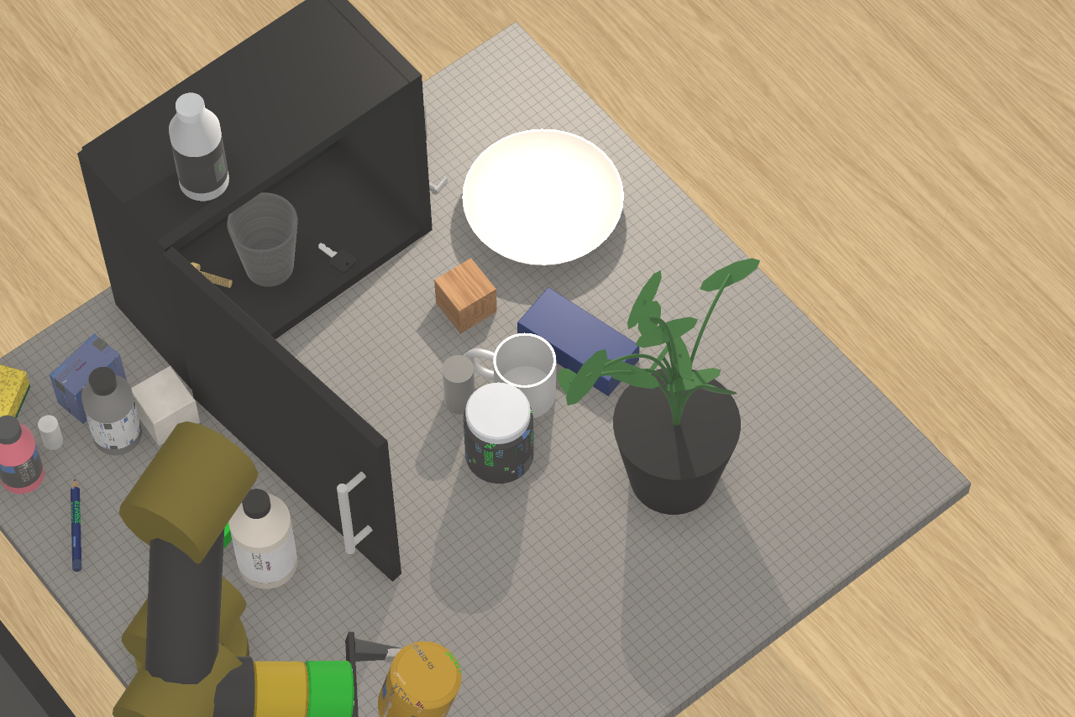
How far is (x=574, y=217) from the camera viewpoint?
11.534 ft

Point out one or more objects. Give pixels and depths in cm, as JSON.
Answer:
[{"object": "cylinder", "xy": [50, 432], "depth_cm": 333.4}]

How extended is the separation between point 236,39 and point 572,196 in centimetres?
134.3

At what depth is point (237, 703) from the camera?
2.897m

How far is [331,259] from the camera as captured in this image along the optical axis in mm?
3470

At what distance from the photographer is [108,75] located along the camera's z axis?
469.1 centimetres

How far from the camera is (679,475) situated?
10.517ft

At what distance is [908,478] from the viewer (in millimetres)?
3344

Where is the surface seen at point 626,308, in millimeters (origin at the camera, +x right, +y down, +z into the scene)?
(104, -59, 3458)

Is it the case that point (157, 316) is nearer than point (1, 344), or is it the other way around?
point (157, 316)

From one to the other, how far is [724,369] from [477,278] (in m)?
0.305

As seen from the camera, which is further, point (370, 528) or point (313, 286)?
point (313, 286)

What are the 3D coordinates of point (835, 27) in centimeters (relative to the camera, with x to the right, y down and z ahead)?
(47.8, -53.2, 473.0)

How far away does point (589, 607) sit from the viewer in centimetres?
326.7

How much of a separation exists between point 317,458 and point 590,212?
1.731ft

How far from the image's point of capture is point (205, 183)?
3.127 meters

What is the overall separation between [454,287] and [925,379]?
3.969 feet

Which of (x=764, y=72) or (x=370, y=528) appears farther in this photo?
(x=764, y=72)
